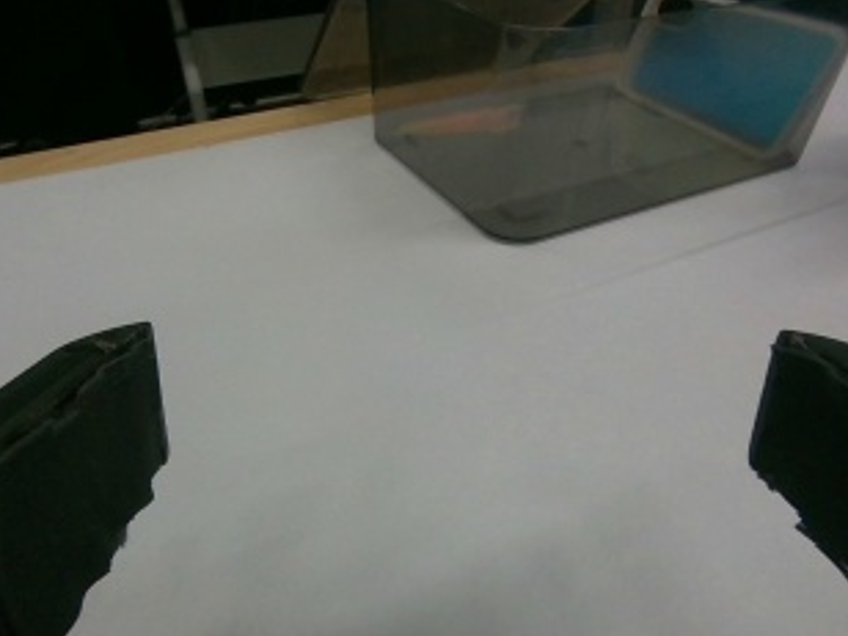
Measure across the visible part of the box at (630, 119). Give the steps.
Actual size ≈ 25.3 cm
Edges: (375, 119), (813, 119)
Size in the image = 813 − 375 = 438 px
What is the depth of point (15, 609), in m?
0.058
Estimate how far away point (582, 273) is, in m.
0.278
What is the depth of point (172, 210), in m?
0.328
